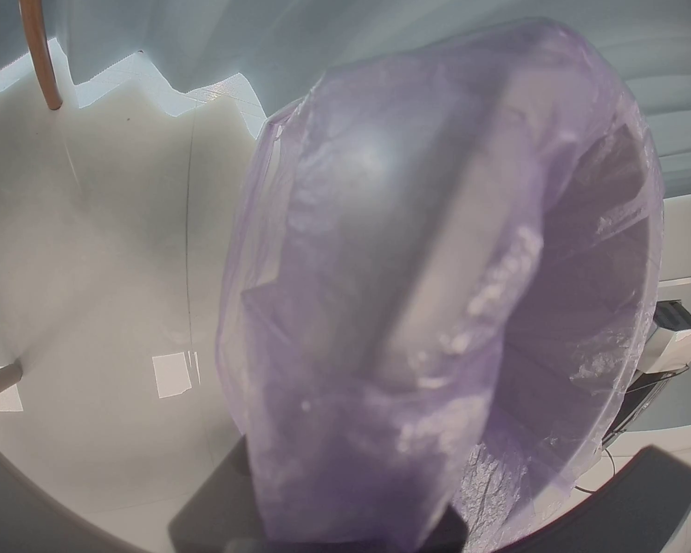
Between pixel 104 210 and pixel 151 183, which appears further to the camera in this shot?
pixel 151 183

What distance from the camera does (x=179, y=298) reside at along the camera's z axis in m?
0.365

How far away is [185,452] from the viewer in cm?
34.0

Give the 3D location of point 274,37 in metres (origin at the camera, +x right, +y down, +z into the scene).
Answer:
(-0.120, -0.456, 0.315)

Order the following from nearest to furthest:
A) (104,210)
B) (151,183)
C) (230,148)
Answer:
(104,210) → (151,183) → (230,148)

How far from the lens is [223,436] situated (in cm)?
39.8

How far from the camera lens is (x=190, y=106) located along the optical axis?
1.207 ft

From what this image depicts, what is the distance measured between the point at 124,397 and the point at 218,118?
0.583 meters

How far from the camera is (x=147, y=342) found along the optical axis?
320mm

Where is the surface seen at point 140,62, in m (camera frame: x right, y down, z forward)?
(-0.407, -0.437, 0.264)

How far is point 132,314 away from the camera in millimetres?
305

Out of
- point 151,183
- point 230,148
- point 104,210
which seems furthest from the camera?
point 230,148

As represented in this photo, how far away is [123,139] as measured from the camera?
28.3 cm

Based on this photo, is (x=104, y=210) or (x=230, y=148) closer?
(x=104, y=210)

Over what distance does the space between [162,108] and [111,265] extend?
0.329 m

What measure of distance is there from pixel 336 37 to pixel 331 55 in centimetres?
3.3

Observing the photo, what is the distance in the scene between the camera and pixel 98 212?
264mm

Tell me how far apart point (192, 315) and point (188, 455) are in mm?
281

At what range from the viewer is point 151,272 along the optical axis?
33.2cm

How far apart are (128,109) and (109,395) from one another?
20.95 inches

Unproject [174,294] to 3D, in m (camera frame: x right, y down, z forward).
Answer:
(-0.298, 0.037, 0.358)

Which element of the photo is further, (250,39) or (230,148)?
(230,148)

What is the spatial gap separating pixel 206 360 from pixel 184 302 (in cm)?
11.7
